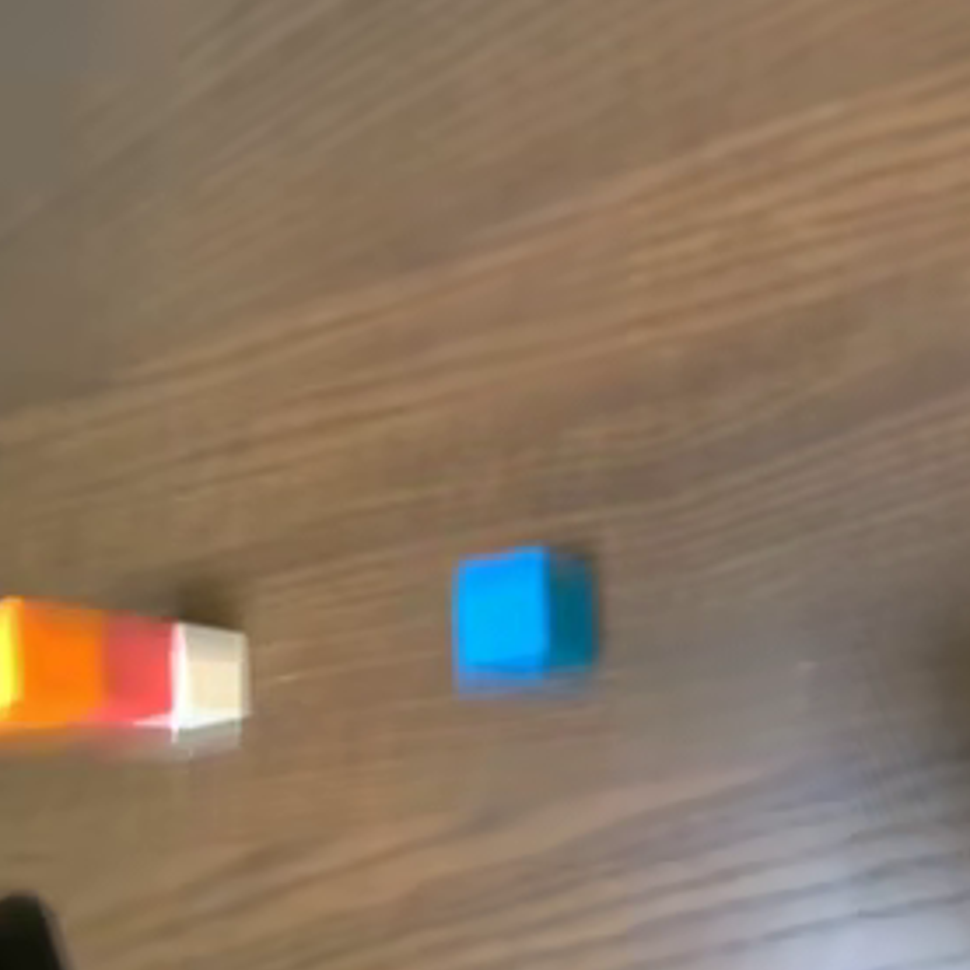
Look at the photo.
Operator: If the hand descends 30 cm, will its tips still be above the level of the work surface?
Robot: no
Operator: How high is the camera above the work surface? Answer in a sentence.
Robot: The camera is at 26.4 cm.
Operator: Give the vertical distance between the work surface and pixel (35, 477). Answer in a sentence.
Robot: It's 0.0 cm up.
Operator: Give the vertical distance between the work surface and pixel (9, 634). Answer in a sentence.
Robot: Its height is 7.5 cm.
